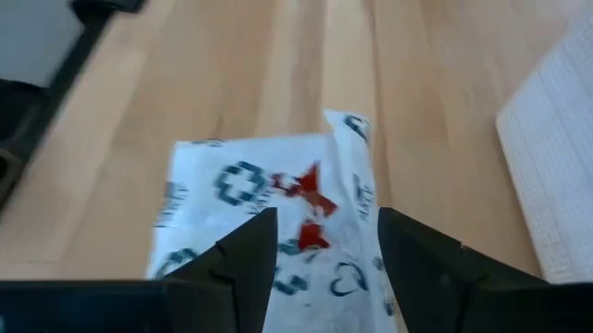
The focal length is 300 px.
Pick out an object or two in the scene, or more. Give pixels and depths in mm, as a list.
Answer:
- pouch (240, 185): 142 mm

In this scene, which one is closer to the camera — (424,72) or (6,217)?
(6,217)

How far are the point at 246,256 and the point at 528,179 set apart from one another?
0.642 ft

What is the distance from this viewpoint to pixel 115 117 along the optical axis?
8.17 inches

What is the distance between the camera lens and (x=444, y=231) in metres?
0.18

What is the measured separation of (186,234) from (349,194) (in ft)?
0.25

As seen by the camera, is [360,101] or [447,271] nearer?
[447,271]

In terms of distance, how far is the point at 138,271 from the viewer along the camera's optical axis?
0.525 ft

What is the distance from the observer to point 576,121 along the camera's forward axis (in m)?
0.15

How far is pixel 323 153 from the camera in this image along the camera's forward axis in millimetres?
145

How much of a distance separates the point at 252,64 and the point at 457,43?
18.2cm

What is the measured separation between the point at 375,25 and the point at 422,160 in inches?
5.63

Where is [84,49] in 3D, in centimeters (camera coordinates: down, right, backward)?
(-9.5, -17.1, -23.8)

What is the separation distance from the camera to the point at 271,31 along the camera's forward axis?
26.0 centimetres

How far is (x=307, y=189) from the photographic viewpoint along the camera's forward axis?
0.446 ft

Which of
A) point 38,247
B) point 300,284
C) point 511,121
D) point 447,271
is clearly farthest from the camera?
point 511,121

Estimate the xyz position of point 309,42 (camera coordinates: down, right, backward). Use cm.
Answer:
(-10.8, 1.0, -25.6)

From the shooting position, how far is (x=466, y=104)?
0.23m
